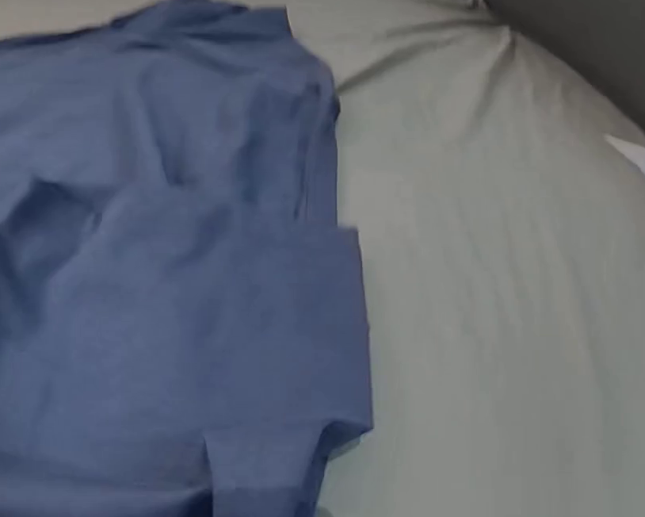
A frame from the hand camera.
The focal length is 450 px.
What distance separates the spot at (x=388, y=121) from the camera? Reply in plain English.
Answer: Depth: 14.6 inches.
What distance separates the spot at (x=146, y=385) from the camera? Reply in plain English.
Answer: Depth: 6.0 inches.
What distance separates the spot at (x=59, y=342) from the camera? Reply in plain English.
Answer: Depth: 6.1 inches.
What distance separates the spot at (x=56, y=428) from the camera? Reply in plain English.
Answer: Depth: 5.4 inches.
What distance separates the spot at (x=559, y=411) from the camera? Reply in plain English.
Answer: Depth: 7.6 inches.
